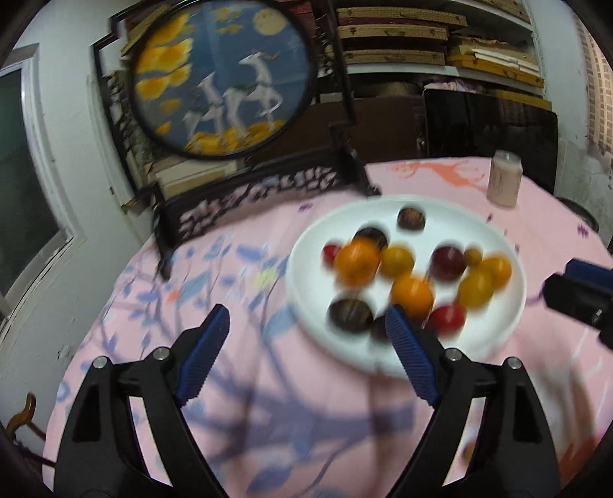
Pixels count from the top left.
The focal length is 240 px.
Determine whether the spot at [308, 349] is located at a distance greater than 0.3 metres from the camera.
no
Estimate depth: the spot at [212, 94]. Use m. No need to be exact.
0.28 metres
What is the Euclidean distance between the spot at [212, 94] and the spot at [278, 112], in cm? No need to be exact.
11 centimetres
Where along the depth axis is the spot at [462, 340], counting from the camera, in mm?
157 millimetres
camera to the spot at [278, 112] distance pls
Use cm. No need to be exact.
34 centimetres
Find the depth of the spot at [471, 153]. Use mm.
886 millimetres
